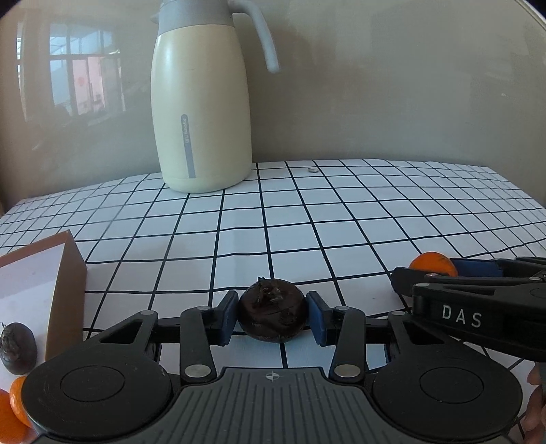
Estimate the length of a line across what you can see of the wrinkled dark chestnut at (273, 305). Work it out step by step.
Physical size: about 3.5 cm
Endpoints: (268, 342), (277, 279)
Size in pixels = sqrt((277 - 268)^2 + (342 - 279)^2) = 64 px
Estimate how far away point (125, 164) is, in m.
0.395
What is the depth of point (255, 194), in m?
0.311
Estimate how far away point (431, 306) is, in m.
0.085
